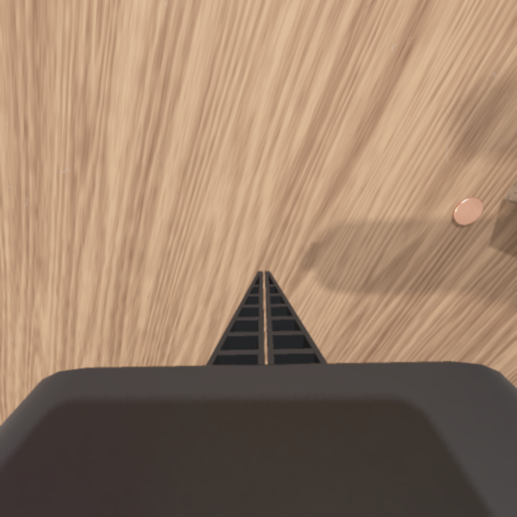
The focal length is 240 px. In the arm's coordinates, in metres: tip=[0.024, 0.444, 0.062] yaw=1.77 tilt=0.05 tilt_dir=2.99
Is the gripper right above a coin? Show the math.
Coin: at (467, 210)
Going straight down, the gripper lands at: (262, 250)
Offset right in the image ≈ 0.144 m
Offset up in the image ≈ 0.025 m
Image right, in the arm's axes = (cos(yaw), sin(yaw)) = (cos(1.77), sin(1.77)) = (-0.198, 0.980)
Image up, in the arm's axes = (-sin(yaw), cos(yaw)) = (-0.980, -0.198)
Move = offset right × image right + offset up × image up = 0.144 × (-0.198, 0.980) + 0.025 × (-0.980, -0.198) = (-0.053, 0.136) m
New position = tip + move = (0.024, 0.444) + (-0.053, 0.136) = (-0.029, 0.580) m
Distance to move = √((-0.053)² + 0.136²) = 0.146 m
Lined up (within 0.02 m)? 0.146 ≥ 0.02, so no
